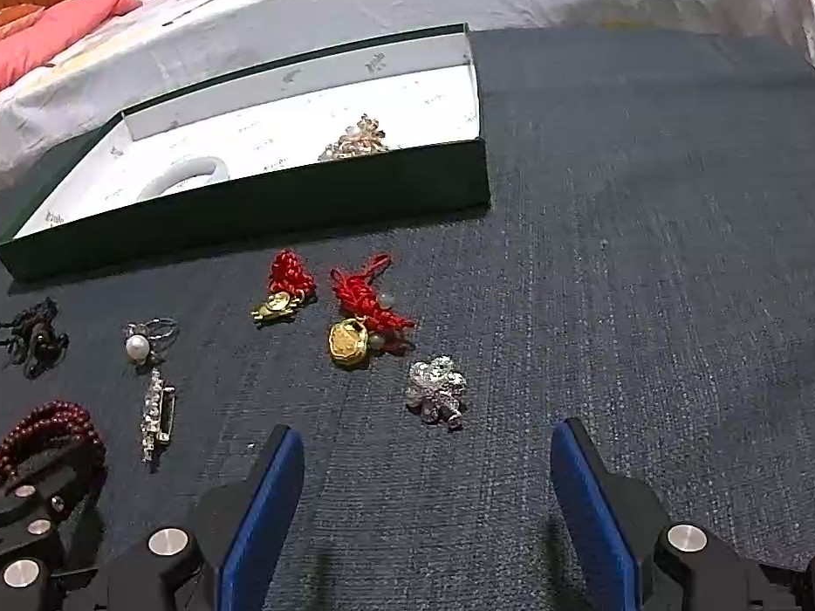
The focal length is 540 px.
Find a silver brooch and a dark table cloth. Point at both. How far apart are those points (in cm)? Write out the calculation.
Silver brooch: at (432, 385), depth ≈ 16.9 cm
Dark table cloth: at (796, 310), depth ≈ 17.0 cm
Offset across the image ≈ 14.1 cm
Depth offset = 17.0 − 16.9 = 0.1 cm
Distance = √(offset across the image² + depth offset²) = √(14.1² + 0.1²) = 14.1 cm
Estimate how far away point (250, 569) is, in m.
0.077
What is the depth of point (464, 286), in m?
0.213
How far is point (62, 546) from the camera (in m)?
0.107
